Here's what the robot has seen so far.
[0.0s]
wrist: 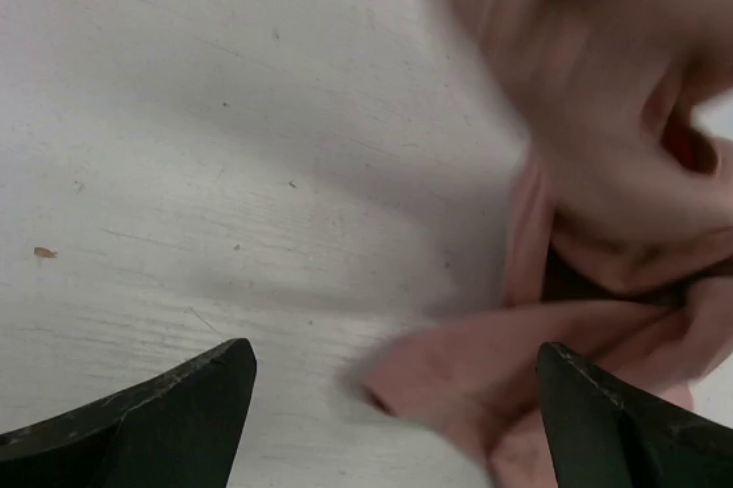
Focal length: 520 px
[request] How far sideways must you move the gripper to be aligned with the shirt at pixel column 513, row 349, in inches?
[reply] Right 2.2 inches
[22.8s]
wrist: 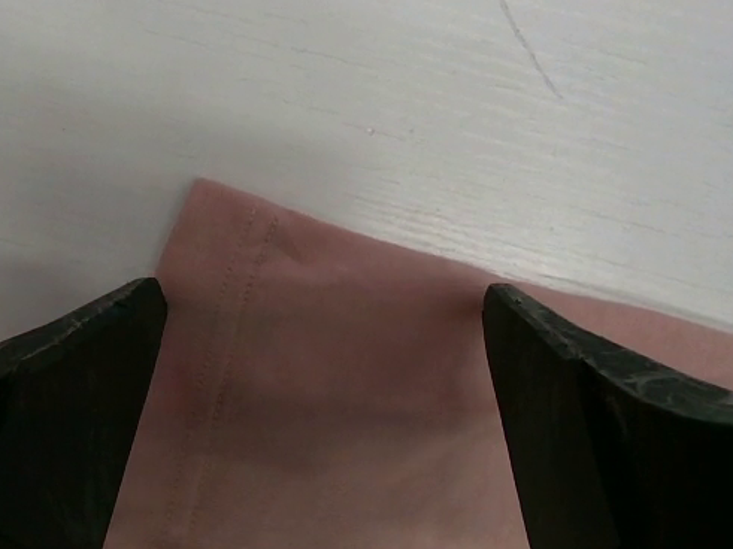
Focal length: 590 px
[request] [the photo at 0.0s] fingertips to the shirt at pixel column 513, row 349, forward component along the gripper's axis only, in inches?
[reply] 2.5 inches
